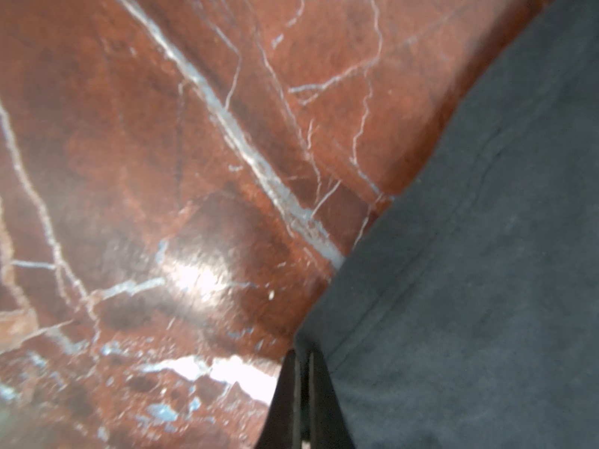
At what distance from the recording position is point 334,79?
0.247 ft

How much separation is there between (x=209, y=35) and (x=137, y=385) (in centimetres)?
11.7

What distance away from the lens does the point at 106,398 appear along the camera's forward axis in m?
0.101

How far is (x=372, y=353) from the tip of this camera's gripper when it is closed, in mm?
25

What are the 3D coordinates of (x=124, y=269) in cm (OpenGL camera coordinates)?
(-5.9, -1.4, -8.8)

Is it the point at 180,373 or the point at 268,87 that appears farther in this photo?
the point at 180,373

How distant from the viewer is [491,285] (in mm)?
90

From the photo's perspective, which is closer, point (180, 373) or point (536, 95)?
point (536, 95)

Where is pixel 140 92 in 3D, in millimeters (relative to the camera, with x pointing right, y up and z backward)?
(-46, 36, -75)

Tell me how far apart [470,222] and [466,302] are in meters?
0.029

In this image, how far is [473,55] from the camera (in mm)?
74

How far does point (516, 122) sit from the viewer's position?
7.9 centimetres

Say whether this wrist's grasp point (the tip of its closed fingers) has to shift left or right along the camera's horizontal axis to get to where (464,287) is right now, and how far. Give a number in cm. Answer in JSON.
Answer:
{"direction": "right", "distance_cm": 5.8}

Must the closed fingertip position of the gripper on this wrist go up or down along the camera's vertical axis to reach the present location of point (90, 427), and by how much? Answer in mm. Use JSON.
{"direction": "down", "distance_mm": 25}

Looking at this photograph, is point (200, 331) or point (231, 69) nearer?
point (231, 69)

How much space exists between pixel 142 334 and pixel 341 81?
0.107 m

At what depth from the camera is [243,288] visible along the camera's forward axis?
91mm

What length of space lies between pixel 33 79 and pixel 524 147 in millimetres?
150

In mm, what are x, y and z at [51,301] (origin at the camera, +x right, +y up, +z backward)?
(-85, -25, -90)

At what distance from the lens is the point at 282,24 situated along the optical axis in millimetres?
72

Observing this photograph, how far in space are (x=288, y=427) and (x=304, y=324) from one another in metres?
0.035

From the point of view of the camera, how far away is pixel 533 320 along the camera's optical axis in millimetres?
93

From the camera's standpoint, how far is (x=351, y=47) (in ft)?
0.241

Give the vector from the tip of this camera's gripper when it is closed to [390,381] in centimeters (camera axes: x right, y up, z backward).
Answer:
(3.3, -0.8, -0.4)
